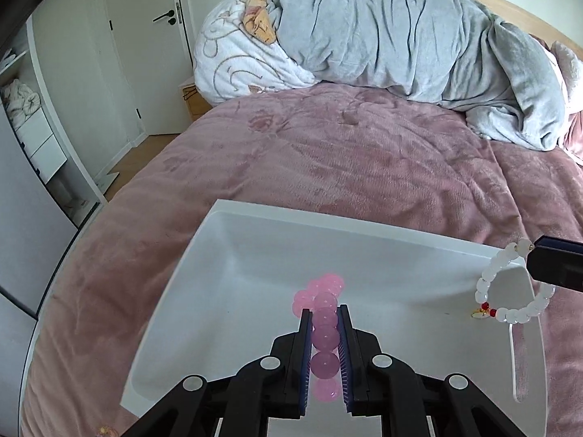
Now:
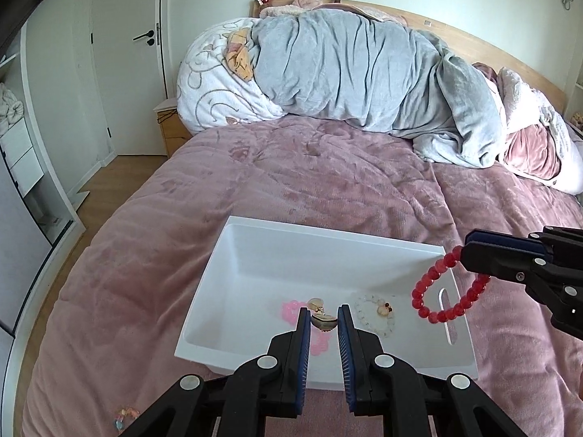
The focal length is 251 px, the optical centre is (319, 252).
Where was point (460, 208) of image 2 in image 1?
[525, 196]
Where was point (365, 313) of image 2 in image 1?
[407, 339]
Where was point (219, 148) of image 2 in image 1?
[237, 119]
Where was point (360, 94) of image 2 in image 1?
[403, 57]
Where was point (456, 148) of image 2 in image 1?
[516, 124]
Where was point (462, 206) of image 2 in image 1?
[528, 194]
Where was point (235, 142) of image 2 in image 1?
[257, 110]
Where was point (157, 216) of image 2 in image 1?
[152, 200]
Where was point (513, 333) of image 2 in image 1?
[578, 369]
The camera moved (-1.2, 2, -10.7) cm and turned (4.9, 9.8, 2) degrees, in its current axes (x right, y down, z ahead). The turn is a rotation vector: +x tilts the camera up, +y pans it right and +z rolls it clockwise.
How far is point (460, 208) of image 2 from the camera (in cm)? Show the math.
Match in image 1: (525, 196)
Lens distortion: too large to triangulate
Depth: about 51.6 cm
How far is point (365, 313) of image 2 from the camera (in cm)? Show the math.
Match in image 1: (407, 339)
Lens distortion: too large to triangulate
Depth: about 34.2 cm
